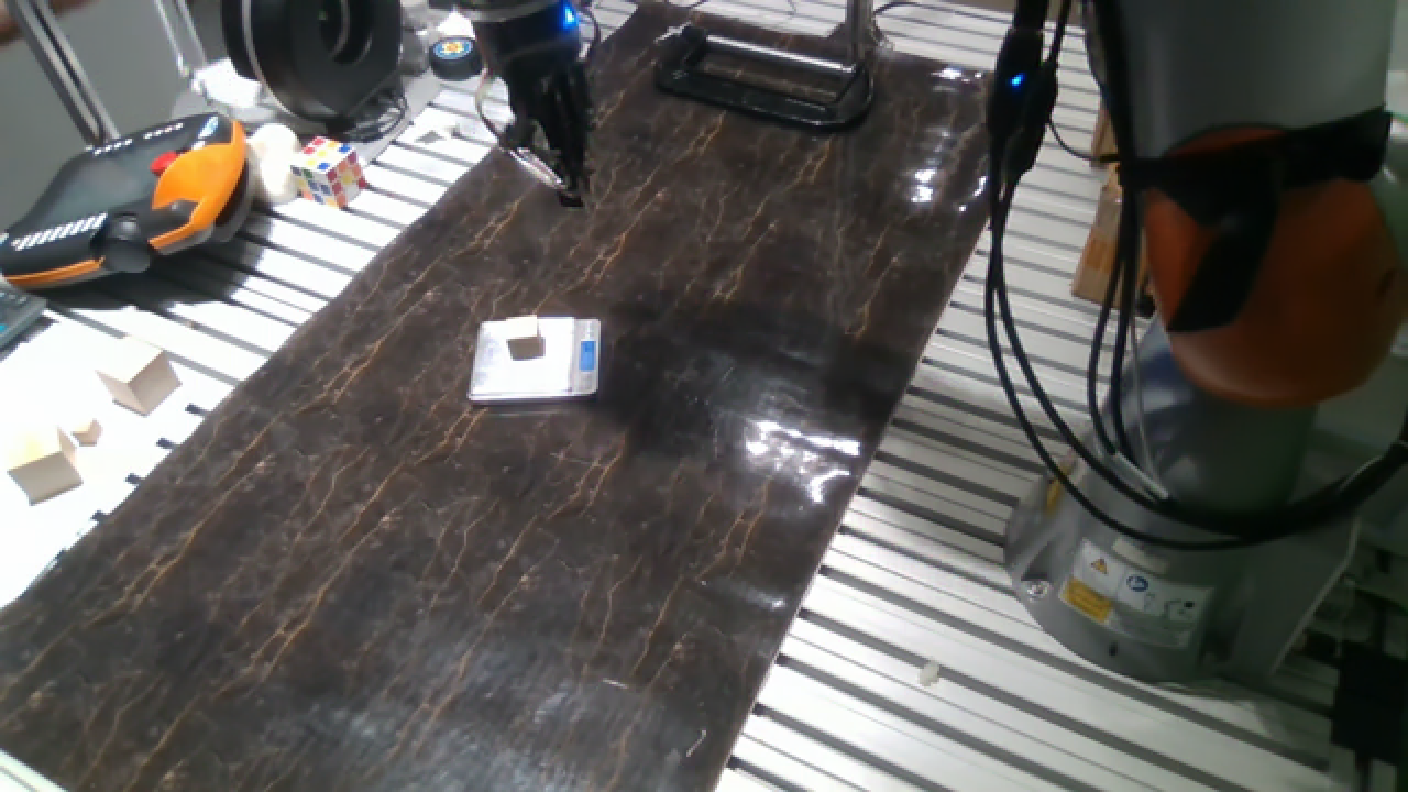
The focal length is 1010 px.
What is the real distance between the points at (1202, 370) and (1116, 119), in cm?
13.6
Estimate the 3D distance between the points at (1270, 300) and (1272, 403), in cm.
5.7
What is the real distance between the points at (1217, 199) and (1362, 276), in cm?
7.5
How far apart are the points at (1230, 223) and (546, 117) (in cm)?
48.8
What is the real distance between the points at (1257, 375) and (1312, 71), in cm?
14.4
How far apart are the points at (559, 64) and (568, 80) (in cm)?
4.1
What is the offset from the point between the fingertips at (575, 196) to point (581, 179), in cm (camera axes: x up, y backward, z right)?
1.3, 0.9, 0.7
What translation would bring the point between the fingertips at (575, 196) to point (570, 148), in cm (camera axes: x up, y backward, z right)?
3.4, 2.7, 0.0
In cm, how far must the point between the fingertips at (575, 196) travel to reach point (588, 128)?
5.7
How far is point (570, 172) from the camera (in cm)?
81.9
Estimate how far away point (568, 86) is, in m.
0.782
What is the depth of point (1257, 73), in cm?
45.9
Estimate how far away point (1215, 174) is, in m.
0.481
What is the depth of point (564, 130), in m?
0.787
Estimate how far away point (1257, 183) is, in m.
0.472
